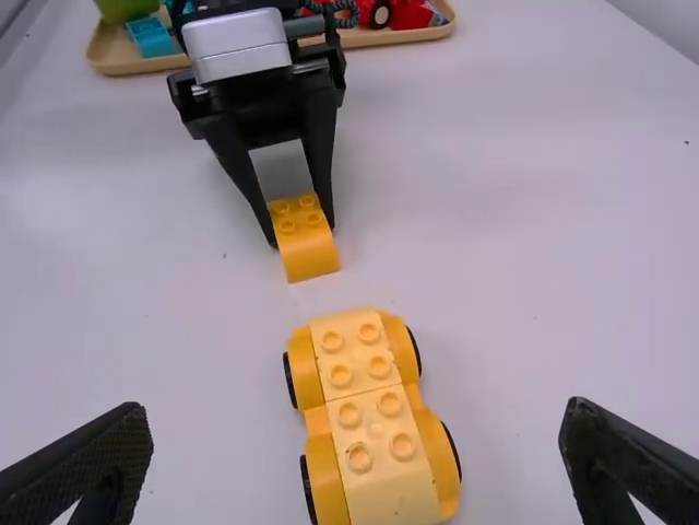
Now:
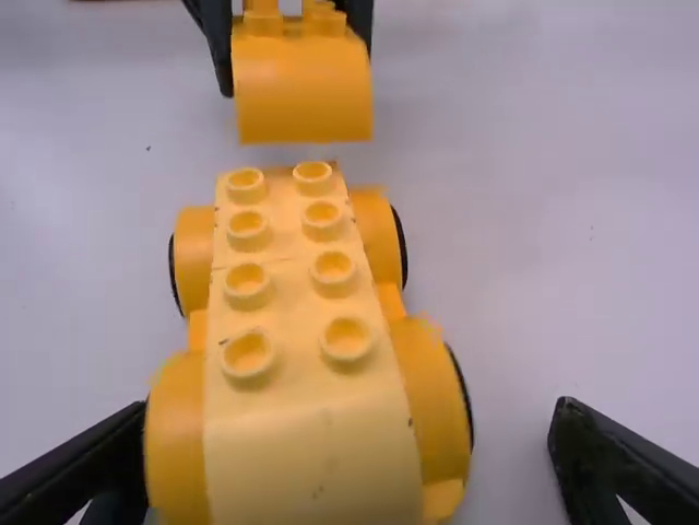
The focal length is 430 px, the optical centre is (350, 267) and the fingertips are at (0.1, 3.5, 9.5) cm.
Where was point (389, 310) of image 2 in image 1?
[415, 408]
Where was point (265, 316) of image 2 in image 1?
[360, 431]
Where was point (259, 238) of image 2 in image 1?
[348, 383]
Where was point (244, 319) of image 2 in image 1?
[351, 434]
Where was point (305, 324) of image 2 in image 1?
[381, 436]
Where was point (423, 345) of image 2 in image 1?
[435, 433]
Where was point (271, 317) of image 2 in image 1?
[363, 432]
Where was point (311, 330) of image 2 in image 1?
[384, 438]
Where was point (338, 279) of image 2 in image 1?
[393, 410]
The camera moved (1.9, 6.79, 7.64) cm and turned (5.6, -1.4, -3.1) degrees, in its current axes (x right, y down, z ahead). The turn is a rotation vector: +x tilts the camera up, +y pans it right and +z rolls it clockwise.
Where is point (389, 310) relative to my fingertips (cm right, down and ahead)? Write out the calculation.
Same point in image 1: (415, 408)
Lens distortion: small
Corrected for the turn = (415, 408) rotated by (-5.6, 1.4, 3.1) degrees = (419, 461)
Shift in y = 461 - 310 = 151 px
Pixels from centre = 461 - 267 = 194 px
Depth = (focal length * move down - pixels from centre * move ahead) / shift = (430 * 6.79 - 194 * 7.64) / 151 = (2919.7 - 1482.16) / 151 = 1437.54 / 151 = 9.5 cm
Right of the camera = (x - centre x) * depth / focal length = (389 - 350) * 9.5 / 430 = 0.9 cm
Down from the camera = (y - centre y) * depth / focal length = (310 - 267) * 9.5 / 430 = 0.9 cm
From the fingertips = (right, down, depth) - fingertips = (0.9, 0.9, 9.5) - (0.1, 3.5, 9.5) = (0.8, -2.6, 0.0) cm
Between the fingers? no
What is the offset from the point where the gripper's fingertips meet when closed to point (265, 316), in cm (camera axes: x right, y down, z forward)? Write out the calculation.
Same point in image 1: (360, 431)
Lens distortion: small
Corrected for the turn = (360, 431) rotated by (-5.6, 1.4, 3.1) degrees = (361, 482)
Shift in y = 482 - 316 = 166 px
Pixels from centre = 482 - 267 = 215 px
Depth = (focal length * move down - pixels from centre * move ahead) / shift = (430 * 6.79 - 215 * 7.64) / 166 = (2919.7 - 1642.6) / 166 = 1277.1 / 166 = 7.7 cm
Right of the camera = (x - centre x) * depth / focal length = (265 - 350) * 7.7 / 430 = -1.5 cm
Down from the camera = (y - centre y) * depth / focal length = (316 - 267) * 7.7 / 430 = 0.9 cm
From the fingertips = (right, down, depth) - fingertips = (-1.5, 0.9, 7.7) - (0.1, 3.5, 9.5) = (-1.6, -2.6, -1.8) cm
Between the fingers? no
